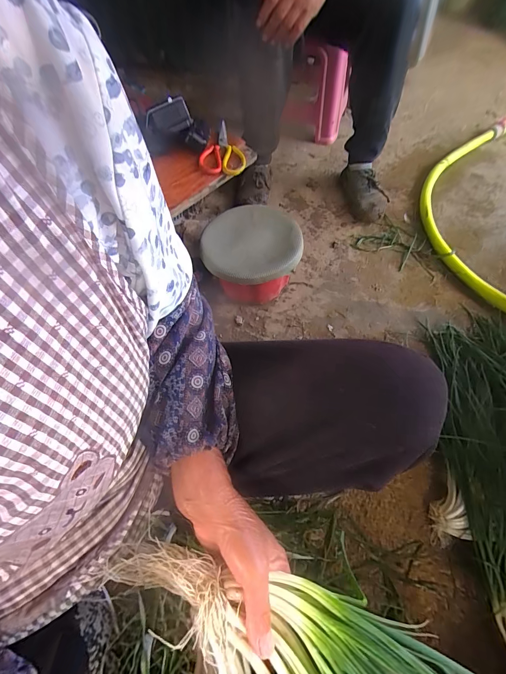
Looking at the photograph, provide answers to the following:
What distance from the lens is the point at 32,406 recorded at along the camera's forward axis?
0.17 m

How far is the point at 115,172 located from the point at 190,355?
0.17 meters

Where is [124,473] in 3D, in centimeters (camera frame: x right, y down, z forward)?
(-11.8, 12.6, 30.0)

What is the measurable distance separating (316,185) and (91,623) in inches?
46.25

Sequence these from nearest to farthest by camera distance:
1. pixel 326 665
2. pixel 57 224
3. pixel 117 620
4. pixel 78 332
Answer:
1. pixel 57 224
2. pixel 78 332
3. pixel 326 665
4. pixel 117 620

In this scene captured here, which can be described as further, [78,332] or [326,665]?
[326,665]

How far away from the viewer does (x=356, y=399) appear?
266mm

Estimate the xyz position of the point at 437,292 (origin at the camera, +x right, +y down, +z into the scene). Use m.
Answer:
(0.486, -0.117, 0.859)

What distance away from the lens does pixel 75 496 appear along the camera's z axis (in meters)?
0.23

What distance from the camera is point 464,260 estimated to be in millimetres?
902

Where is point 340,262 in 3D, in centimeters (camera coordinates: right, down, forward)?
(24.7, -20.9, 91.7)

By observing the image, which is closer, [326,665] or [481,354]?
[326,665]

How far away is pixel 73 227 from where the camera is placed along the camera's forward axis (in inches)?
6.58

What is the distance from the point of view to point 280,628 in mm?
273

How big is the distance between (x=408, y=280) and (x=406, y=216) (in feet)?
0.80

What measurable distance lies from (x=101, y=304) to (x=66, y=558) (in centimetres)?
21.7

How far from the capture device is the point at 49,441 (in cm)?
17.6

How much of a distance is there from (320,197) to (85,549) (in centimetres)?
105.4

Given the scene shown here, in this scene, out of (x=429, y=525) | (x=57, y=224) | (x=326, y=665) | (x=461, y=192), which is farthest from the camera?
(x=461, y=192)

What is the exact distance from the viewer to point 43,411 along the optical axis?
0.567ft

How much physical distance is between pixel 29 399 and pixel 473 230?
3.783ft

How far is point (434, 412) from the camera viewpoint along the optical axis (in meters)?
0.25

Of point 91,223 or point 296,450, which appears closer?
point 91,223
